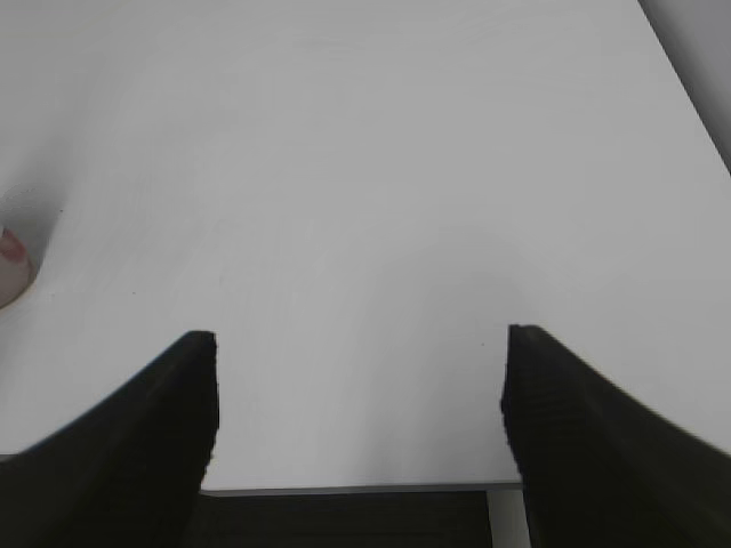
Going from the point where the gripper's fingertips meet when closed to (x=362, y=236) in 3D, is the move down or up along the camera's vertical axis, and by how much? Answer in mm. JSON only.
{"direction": "up", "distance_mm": 38}

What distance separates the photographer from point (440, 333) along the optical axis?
1.250 ft

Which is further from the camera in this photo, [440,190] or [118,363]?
[440,190]

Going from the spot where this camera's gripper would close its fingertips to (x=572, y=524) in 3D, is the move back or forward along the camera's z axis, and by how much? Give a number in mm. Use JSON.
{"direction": "back", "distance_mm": 32}

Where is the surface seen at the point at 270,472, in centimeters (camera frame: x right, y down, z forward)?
(-5.9, 13.1, 33.8)

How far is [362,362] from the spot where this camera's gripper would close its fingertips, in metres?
0.26

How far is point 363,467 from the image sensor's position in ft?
1.10

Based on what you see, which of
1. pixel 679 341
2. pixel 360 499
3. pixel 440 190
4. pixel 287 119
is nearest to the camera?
pixel 679 341

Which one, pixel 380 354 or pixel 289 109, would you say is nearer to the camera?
pixel 380 354

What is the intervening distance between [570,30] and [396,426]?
17.11 inches

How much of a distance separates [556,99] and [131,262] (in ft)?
1.27

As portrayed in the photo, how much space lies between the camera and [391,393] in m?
0.36

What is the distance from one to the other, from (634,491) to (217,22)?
2.153ft

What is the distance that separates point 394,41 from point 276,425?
40.4cm

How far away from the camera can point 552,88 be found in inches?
20.29

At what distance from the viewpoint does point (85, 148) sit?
52.2cm

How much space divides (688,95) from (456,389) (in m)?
0.35

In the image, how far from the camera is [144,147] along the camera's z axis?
0.52 meters

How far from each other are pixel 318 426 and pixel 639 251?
0.26 m

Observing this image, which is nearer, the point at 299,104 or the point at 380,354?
the point at 380,354

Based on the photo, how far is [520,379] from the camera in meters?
0.11

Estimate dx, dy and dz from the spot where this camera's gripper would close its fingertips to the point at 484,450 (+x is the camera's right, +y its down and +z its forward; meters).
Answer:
(0.071, 0.092, 0.214)

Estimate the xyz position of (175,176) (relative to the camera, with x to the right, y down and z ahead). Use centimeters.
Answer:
(-16.8, -6.7, 49.2)

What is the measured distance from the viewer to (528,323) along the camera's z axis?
0.38 meters

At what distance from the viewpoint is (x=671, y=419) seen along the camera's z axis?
33.7 centimetres

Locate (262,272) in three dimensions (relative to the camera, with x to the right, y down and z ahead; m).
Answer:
(-0.080, 0.014, 0.424)

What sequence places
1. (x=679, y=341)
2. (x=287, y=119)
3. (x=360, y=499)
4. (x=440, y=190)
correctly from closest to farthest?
(x=679, y=341) < (x=360, y=499) < (x=440, y=190) < (x=287, y=119)
